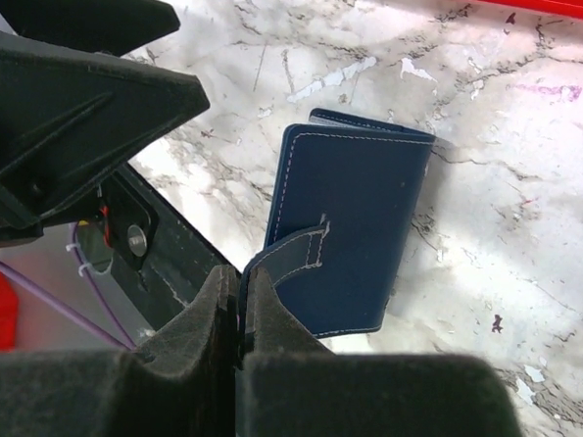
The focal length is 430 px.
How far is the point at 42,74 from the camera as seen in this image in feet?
0.434

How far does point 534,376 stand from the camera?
0.203 meters

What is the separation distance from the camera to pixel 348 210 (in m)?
0.185

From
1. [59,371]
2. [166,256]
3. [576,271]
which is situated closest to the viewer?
[59,371]

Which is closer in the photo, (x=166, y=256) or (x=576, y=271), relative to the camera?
(x=576, y=271)

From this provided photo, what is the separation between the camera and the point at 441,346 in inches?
9.00

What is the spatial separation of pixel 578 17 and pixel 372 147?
0.256 ft

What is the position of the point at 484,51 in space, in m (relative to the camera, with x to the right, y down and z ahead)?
(0.084, -0.073, 0.191)

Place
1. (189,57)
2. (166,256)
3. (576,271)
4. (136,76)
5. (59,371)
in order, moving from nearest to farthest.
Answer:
(59,371)
(136,76)
(576,271)
(189,57)
(166,256)

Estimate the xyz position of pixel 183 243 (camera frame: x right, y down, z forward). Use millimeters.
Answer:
(-92, 21, 355)

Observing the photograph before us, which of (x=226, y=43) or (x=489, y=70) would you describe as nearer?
(x=489, y=70)

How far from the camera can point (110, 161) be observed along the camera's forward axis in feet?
0.522

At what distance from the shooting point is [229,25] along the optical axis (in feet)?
0.909

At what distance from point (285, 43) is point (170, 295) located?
23.5 centimetres

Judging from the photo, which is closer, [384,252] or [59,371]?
[59,371]

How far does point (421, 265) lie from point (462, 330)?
0.124ft

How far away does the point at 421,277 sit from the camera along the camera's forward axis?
0.749 feet

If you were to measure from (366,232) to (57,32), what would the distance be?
185 millimetres

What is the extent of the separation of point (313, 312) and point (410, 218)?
0.212ft

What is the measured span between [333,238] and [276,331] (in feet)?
0.342

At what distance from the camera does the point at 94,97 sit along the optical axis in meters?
0.144

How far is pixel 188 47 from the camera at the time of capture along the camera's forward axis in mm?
305

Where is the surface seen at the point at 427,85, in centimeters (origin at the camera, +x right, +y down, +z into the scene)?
(6.5, -6.3, 20.8)
